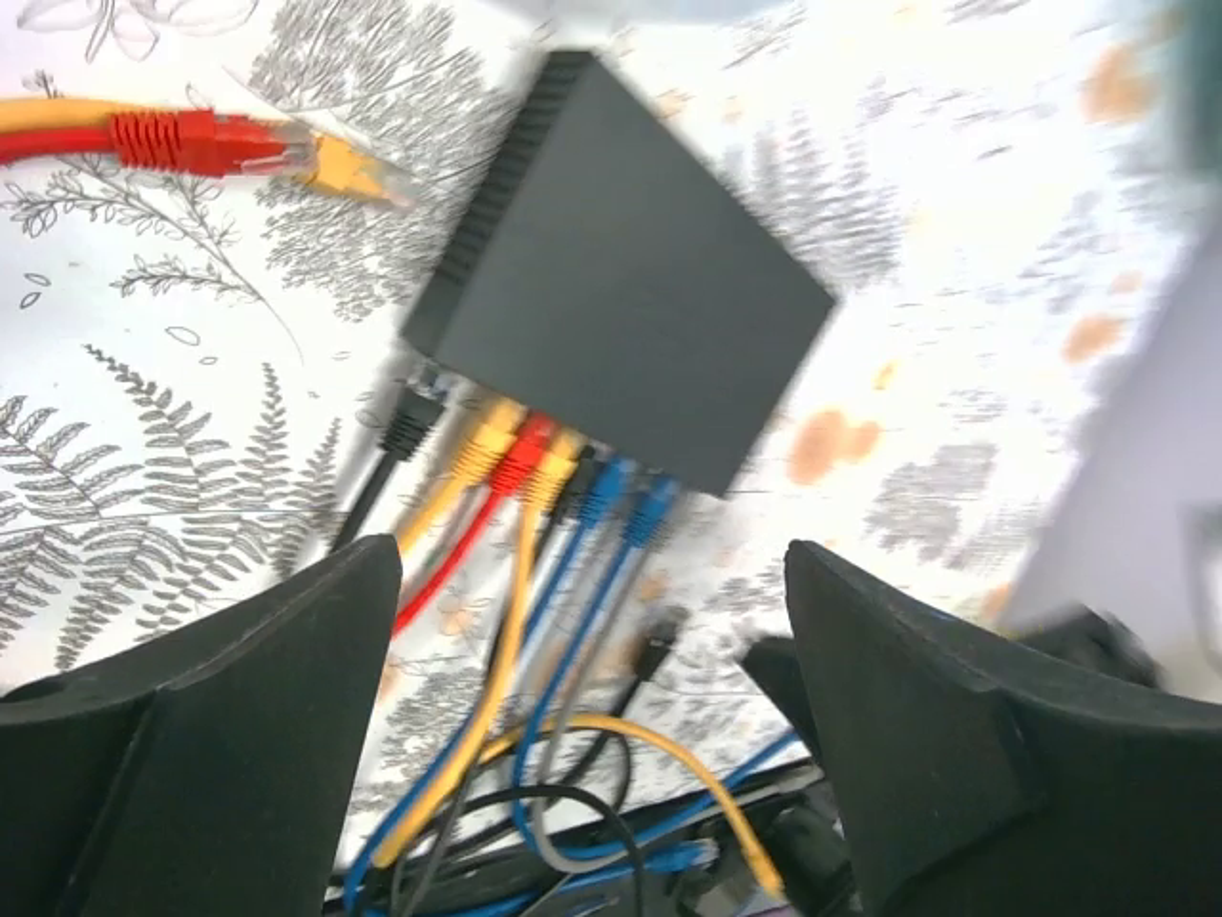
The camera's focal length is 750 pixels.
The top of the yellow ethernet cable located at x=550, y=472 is 1.8 cm above the work surface.
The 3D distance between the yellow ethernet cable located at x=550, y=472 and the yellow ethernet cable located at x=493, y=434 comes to 3.0 cm.
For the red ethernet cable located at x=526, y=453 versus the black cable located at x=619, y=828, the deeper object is the black cable.
